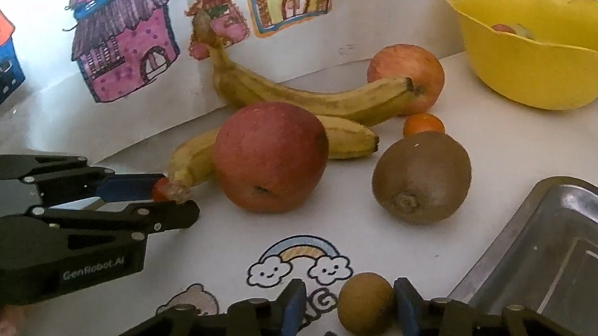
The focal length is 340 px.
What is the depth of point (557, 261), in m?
0.175
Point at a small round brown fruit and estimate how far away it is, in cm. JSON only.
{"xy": [366, 299], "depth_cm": 13.7}
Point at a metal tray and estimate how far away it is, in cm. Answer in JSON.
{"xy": [577, 256], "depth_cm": 17.5}
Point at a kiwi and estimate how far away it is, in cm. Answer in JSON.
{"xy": [422, 177], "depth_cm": 17.3}
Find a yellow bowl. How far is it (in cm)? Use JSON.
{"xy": [562, 71], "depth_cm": 23.6}
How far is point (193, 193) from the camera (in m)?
0.228
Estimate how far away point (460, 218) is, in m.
0.205
